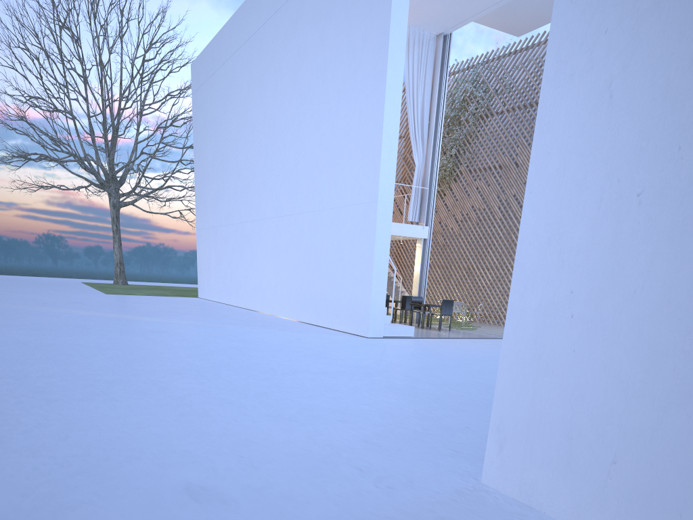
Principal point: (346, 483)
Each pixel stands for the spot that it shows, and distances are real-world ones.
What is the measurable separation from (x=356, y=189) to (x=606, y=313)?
5490 millimetres

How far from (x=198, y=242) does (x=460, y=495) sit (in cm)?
1196

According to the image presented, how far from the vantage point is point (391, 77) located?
543 centimetres

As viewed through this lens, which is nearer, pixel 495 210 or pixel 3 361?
pixel 3 361

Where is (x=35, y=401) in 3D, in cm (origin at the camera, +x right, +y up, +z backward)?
(-146, 39, -262)

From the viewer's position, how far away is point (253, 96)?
8368 millimetres

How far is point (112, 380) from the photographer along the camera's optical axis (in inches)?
126

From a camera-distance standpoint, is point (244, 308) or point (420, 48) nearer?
point (420, 48)

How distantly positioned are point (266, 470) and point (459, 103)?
1020 cm

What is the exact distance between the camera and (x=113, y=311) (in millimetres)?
7616

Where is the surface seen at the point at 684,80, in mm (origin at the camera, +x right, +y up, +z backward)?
(724, 865, -1193)

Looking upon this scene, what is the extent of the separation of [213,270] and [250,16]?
4.19 m

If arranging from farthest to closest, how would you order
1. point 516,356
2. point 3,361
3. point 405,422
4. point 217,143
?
point 217,143 > point 3,361 > point 405,422 > point 516,356

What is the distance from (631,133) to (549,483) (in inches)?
35.1

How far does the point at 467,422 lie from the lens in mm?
2732

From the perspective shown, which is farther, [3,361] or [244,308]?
[244,308]

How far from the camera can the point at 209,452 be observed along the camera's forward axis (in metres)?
2.04

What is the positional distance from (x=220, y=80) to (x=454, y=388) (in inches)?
361

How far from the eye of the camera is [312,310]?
7443 millimetres

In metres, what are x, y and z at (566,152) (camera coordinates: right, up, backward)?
(0.58, 0.87, -1.47)

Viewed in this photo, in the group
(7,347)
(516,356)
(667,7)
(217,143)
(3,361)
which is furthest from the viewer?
(217,143)

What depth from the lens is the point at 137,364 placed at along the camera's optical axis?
12.3 ft

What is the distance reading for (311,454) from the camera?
2.09 m
